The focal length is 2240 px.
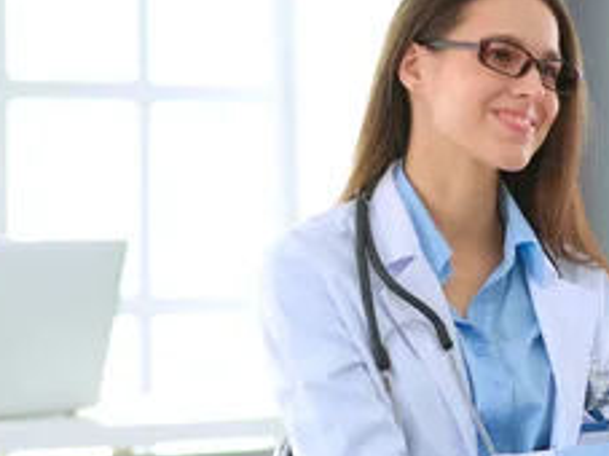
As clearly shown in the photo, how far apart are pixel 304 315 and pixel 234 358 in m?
3.28

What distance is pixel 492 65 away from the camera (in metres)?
2.45

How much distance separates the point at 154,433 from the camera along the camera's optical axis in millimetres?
3575

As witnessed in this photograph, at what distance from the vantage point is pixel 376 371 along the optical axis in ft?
7.65

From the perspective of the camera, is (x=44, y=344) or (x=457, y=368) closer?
(x=457, y=368)

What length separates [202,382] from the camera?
561 centimetres

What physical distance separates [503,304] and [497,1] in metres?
0.34

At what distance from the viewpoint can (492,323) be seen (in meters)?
2.44

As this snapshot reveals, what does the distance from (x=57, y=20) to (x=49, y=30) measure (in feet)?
0.11

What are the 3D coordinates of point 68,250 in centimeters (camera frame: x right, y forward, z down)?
(-37, 357, 4)

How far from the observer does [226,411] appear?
377cm

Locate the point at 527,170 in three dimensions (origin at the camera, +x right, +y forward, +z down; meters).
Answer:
(0.26, 2.60, -0.07)

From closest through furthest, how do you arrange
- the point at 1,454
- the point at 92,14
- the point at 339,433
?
the point at 339,433 < the point at 1,454 < the point at 92,14

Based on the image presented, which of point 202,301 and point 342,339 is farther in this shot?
point 202,301

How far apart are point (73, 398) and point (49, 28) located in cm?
192

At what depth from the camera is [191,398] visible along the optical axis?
5.29 m

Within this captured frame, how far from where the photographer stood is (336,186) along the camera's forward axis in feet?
18.3

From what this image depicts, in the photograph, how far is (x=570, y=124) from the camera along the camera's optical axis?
2.57 meters

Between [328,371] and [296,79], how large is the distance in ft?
11.0

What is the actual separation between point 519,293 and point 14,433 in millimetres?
1234

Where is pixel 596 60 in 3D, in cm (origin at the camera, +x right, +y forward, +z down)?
(72, 551, -41)

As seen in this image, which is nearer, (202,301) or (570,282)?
(570,282)

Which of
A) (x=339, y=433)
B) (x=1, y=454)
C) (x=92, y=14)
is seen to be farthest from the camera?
(x=92, y=14)
